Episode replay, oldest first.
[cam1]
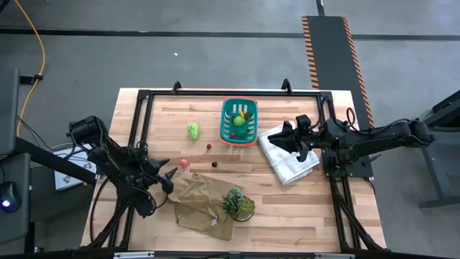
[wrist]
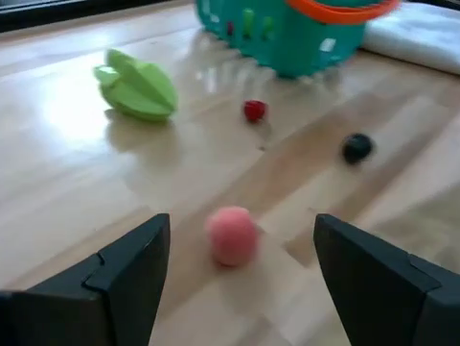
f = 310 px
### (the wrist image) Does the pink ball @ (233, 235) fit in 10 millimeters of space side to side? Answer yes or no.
No.

